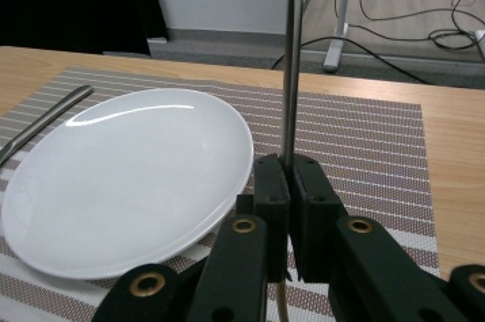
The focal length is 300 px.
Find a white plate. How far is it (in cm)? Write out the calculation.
Position in the image: (126, 186)
Opposite edges: (3, 224), (251, 141)
Size in the image = √((251 − 3)² + (224 − 141)²) = 262 px
Actual size ≈ 19.3 cm
Depth = focal length × actual size / size in the image = 300 × 19.3 / 262 = 22.1 cm
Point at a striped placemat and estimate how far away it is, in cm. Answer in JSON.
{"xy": [361, 134], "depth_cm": 27.0}
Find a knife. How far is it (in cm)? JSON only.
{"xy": [42, 121], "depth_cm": 31.3}
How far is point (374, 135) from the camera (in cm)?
26.8
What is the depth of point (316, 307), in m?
0.175
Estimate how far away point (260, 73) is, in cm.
35.4
